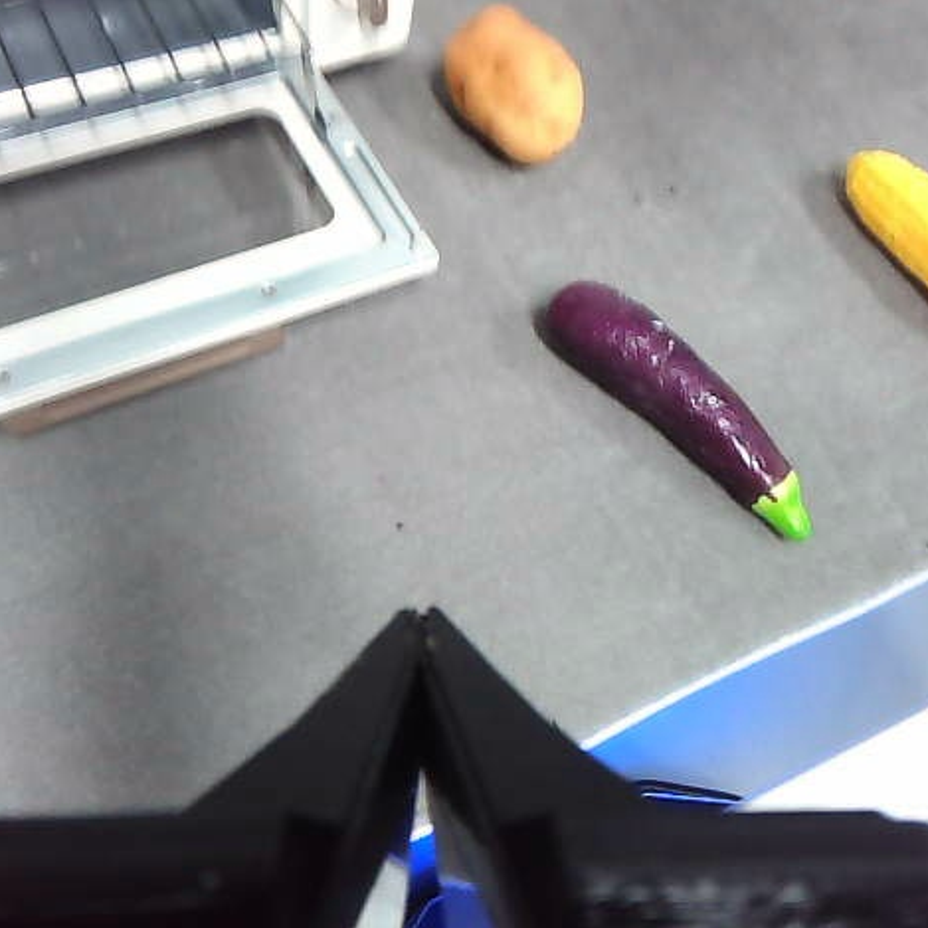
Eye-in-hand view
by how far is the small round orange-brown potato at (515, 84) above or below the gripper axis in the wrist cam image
0.089 metres up.

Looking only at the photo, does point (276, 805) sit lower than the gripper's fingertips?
Yes.

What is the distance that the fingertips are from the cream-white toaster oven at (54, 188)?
0.441 metres.

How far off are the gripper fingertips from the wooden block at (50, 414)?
0.345 metres.

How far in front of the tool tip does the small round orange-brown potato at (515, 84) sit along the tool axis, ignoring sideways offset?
0.422 metres.

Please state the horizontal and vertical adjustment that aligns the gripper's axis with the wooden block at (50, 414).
0.172 metres to the left, 0.057 metres down.

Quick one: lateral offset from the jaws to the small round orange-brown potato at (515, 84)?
0.051 metres to the right.

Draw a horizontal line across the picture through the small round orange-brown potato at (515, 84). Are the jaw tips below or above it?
Below.

